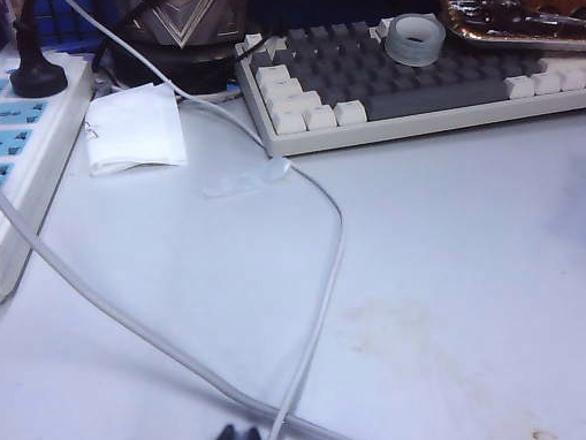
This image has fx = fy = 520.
Please tell me the depth of the surface at (297, 300) as seen from the camera.
A) 288 centimeters
B) 62 centimeters
C) 29 centimeters
D) 133 centimeters
C) 29 centimeters
How much further from the camera does the surface at (104, 205) appear to be than the surface at (463, 326)?
A) 8 centimeters
B) 4 centimeters
A) 8 centimeters
is the surface at (52, 88) more distant from the lens than the surface at (440, 330)
A) No
B) Yes
B) Yes
